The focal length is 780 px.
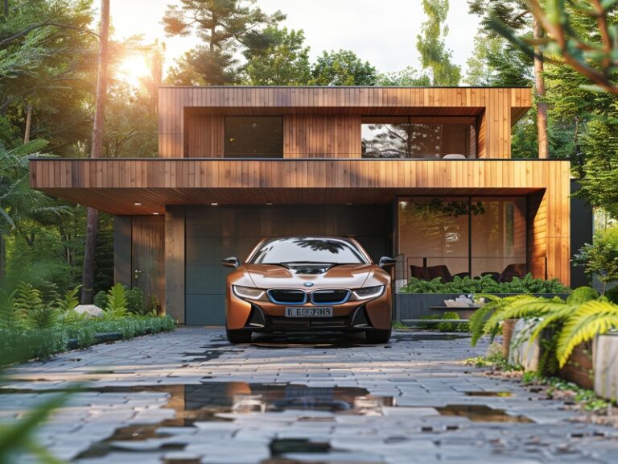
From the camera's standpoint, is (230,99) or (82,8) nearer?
(230,99)

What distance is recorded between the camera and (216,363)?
7492mm

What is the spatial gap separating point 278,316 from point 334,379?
12.0 feet

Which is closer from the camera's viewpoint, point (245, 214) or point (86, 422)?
point (86, 422)

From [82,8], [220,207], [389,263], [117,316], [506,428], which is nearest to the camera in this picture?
[506,428]

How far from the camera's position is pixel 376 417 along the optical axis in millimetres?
4207

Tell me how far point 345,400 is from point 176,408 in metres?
1.04

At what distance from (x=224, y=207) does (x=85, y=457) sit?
18037 mm

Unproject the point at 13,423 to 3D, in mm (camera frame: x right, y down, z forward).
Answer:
(-333, 215, 875)

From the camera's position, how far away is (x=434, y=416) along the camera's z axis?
423 centimetres

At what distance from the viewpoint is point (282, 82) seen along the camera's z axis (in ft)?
152

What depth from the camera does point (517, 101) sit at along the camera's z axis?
74.1ft

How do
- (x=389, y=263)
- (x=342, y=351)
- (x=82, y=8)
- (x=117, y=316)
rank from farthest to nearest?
(x=82, y=8) > (x=117, y=316) > (x=389, y=263) > (x=342, y=351)

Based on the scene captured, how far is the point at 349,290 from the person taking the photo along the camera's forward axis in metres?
9.65

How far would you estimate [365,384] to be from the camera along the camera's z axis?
18.7ft

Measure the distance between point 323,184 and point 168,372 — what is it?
1147 cm

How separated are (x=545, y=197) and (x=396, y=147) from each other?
6.15 meters

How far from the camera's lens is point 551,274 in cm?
1817

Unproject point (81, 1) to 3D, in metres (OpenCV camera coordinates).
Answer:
(-10.37, -10.52, 35.47)

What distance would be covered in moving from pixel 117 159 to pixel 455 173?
7679mm

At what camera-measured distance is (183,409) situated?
446 centimetres

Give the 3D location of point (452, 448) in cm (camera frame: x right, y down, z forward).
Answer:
(62, 94, 337)

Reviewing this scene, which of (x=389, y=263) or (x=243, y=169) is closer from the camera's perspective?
(x=389, y=263)
